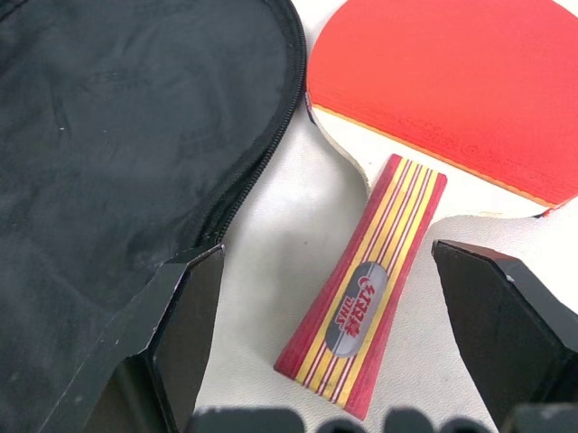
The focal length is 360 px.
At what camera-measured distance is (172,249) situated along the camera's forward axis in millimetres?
151

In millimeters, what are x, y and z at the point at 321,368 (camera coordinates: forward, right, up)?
(110, 12, -47)

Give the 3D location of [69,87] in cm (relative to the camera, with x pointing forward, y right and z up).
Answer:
(18.5, -11.2, 6.8)

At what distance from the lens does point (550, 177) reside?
0.14 m

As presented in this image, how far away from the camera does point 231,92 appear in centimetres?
18.5

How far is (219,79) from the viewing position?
0.616 ft

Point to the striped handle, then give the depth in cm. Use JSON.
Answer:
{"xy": [366, 289], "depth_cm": 12.0}

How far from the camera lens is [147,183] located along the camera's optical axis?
163 mm

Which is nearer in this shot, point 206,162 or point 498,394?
point 498,394

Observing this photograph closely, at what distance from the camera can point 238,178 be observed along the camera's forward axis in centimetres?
16.3

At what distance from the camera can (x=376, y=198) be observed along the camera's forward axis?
0.452 ft

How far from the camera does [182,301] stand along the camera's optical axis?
70 mm

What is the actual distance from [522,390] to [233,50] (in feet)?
0.64

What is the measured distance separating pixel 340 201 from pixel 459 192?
0.05 metres

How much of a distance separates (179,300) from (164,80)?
155mm

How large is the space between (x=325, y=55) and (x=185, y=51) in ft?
0.26

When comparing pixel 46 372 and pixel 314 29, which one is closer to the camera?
pixel 46 372

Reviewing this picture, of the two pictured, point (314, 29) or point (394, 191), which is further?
point (314, 29)
